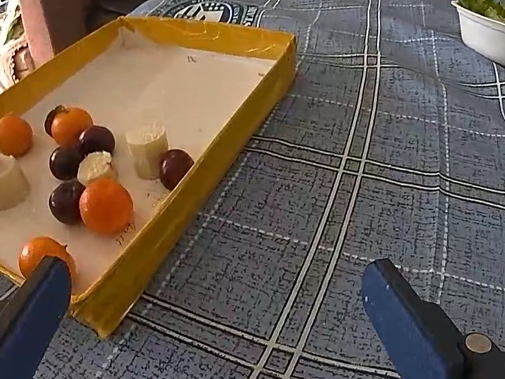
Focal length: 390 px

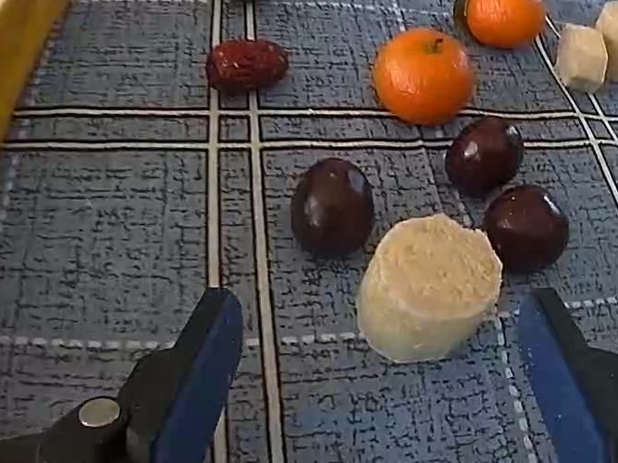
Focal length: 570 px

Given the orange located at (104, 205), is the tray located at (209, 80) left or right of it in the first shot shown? right
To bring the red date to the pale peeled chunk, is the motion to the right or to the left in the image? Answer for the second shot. right
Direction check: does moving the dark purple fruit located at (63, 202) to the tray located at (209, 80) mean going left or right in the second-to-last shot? right
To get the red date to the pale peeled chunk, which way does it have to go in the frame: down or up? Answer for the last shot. down
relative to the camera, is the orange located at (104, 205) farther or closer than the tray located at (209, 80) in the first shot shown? closer
